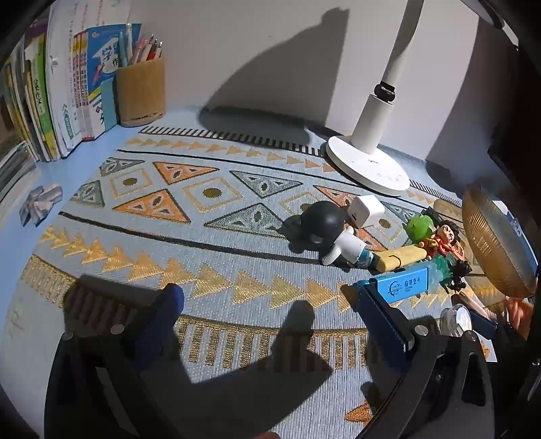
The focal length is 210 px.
<question>How big is the depth gap between the point at (221, 183) and the point at (207, 358)? Round it.</question>
<answer>By about 11 centimeters.</answer>
<question>Tell me how far it is between the point at (221, 183) and the point at (143, 174). Round it.</question>
<answer>Close to 10 centimeters.</answer>
<question>So how far away from us is the point at (202, 253) in this picture? Round it.</question>
<answer>15 centimeters.</answer>
<question>Nearer to camera: the point at (230, 61), or the point at (214, 250)?</question>
<answer>The nearer one is the point at (214, 250).</answer>
<question>what depth is the point at (261, 264) at
Round it.</question>
<answer>Roughly 16 centimeters from the viewpoint.</answer>
